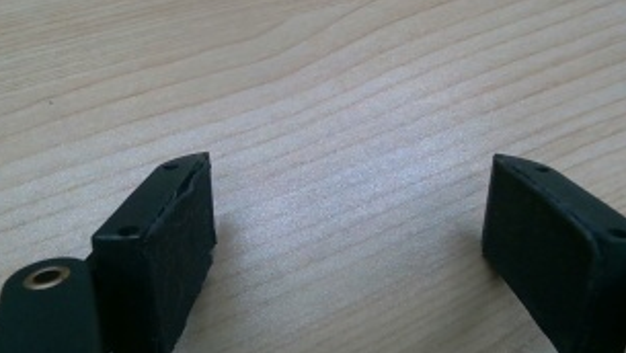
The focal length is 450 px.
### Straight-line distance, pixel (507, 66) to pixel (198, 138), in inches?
3.7 inches.

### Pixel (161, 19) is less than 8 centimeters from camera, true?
No.

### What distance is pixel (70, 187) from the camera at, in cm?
11.4 centimeters.

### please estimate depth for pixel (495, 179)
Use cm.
8.5 centimeters.

